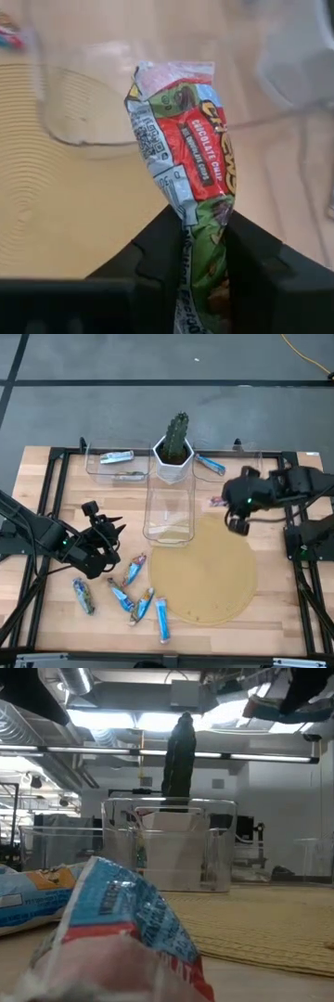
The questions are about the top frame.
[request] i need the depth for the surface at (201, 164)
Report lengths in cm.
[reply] 8.6 cm
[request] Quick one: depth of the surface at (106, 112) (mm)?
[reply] 362 mm
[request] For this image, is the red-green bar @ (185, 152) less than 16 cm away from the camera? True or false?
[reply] true
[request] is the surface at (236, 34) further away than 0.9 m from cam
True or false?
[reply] false
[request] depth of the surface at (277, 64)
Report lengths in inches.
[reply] 14.1 in
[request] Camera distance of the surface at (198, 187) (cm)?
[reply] 8.5 cm
